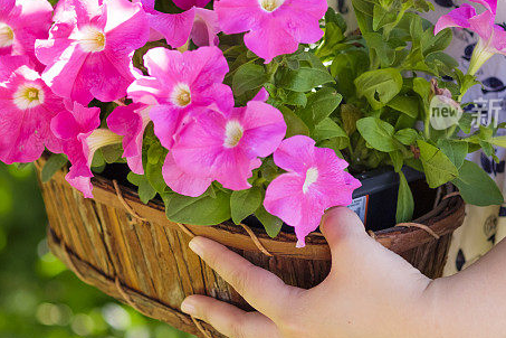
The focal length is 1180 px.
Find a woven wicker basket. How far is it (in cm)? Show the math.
Position in the image: (177, 273)
Opposite edges: (49, 243), (445, 253)
Size in pixels = √((445 − 49)² + (253 − 243)²) = 396 px
Physical size ≈ 26.4 cm
Distance from the camera = focal length × physical size / size in pixels = 1180 × 26.4 / 396 = 78.7 cm
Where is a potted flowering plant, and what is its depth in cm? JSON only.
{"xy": [242, 81], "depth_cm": 71.2}
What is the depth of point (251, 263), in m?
0.76
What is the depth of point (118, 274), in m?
0.83
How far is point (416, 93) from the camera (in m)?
0.76
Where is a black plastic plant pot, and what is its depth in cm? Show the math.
Position in the image: (387, 196)
Opposite edges: (350, 207), (427, 185)
Size in pixels = √((427 − 350)² + (207 − 185)²) = 80 px
Physical size ≈ 5.1 cm
Distance from the camera = focal length × physical size / size in pixels = 1180 × 5.1 / 80 = 75.2 cm
